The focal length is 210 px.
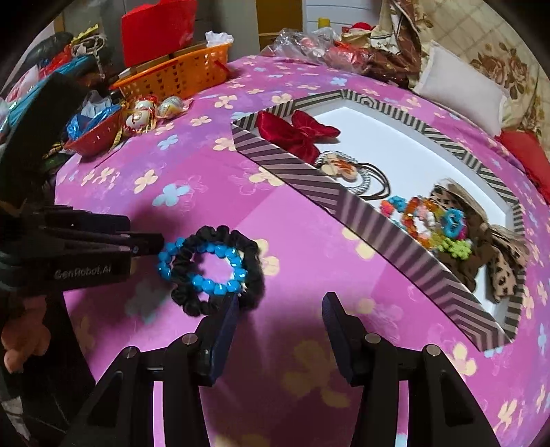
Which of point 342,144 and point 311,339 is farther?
point 342,144

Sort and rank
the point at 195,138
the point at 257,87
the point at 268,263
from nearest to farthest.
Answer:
the point at 268,263, the point at 195,138, the point at 257,87

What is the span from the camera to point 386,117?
255 mm

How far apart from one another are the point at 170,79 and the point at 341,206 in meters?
0.479

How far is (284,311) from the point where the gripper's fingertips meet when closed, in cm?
0.9

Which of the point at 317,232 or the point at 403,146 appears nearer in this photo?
the point at 317,232

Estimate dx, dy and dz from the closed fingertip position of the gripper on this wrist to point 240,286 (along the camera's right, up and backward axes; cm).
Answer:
(-2.5, 0.9, -1.0)

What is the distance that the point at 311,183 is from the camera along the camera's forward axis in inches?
6.39

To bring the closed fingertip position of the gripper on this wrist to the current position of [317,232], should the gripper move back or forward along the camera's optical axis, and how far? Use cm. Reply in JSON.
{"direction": "forward", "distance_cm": 3.5}

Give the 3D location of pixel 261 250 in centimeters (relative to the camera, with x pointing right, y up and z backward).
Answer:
(-1.2, -0.4, -15.8)

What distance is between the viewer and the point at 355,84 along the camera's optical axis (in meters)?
0.412

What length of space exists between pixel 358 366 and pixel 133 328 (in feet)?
0.505

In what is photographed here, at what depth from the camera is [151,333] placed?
12.5 centimetres

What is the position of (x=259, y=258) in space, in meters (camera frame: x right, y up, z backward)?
(-0.013, -0.010, -0.154)

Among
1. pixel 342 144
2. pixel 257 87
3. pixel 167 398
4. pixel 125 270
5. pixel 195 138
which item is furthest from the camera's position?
pixel 257 87

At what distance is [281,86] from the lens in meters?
0.382

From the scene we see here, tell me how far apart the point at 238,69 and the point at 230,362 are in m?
0.721

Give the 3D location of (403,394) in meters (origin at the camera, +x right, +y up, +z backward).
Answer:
(0.083, -0.098, -0.094)

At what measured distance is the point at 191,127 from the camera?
11.32 inches

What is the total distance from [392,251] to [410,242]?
21 mm

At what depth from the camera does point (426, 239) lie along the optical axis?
137 mm

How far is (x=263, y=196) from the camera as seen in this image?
0.188m

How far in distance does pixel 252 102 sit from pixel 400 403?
438 mm

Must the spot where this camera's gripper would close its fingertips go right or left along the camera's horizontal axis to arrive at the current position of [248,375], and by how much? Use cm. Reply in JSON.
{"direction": "left", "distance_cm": 1.8}

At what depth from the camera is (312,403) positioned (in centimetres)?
9.9

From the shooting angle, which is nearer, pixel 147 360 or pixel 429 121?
pixel 147 360

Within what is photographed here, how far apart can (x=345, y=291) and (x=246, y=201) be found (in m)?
0.113
